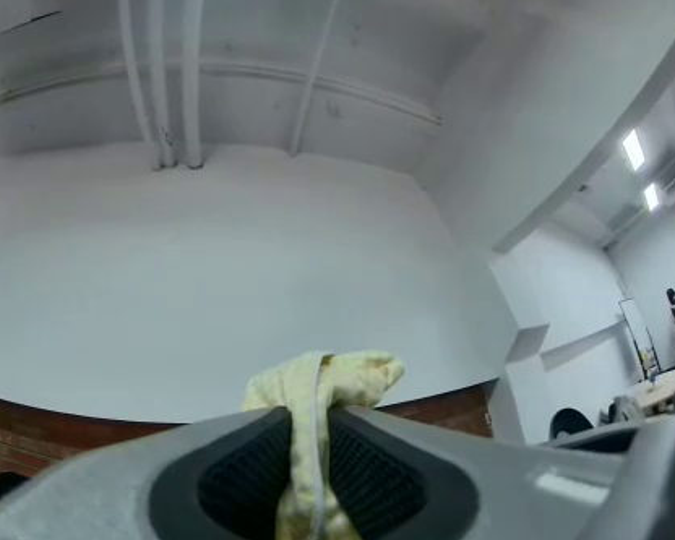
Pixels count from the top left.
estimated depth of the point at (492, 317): 50.8 inches
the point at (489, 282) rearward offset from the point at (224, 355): 20.5 inches
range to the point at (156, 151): 44.8 inches
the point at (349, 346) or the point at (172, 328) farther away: the point at (349, 346)
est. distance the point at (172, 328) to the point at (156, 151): 41.9 inches
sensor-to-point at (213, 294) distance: 36.6 inches
